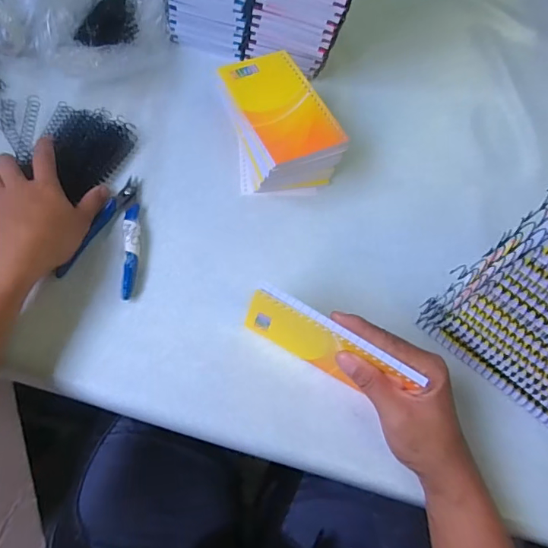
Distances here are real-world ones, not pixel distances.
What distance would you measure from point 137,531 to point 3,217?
316mm

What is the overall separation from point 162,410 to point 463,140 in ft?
1.43

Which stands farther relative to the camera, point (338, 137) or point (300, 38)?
point (300, 38)

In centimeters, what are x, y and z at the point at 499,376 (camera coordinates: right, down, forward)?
(18.3, 8.1, 40.6)

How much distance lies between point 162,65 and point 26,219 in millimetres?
272

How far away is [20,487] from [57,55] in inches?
17.81

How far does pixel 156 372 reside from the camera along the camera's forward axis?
375mm

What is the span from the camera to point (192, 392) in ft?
1.23

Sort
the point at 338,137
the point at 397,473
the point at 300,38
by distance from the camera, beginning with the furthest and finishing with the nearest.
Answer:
the point at 300,38, the point at 338,137, the point at 397,473

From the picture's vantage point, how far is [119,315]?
38.3 cm

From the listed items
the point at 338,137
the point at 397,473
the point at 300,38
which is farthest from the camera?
the point at 300,38

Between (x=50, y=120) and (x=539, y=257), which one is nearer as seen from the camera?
(x=539, y=257)

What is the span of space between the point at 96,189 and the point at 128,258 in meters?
0.08

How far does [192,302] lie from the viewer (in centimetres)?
40.0

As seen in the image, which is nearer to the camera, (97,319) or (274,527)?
(97,319)

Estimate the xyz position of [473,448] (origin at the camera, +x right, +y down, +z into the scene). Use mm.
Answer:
(161, 140, 411)

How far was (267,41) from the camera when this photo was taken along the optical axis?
0.49m

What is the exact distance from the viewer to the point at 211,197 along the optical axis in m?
0.45

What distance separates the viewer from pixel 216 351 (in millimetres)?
385

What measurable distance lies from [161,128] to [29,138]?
137 mm

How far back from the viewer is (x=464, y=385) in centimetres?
41.1

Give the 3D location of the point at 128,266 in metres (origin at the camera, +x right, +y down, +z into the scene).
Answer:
(-0.132, -0.007, 0.391)

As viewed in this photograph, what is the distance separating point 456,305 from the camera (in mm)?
381
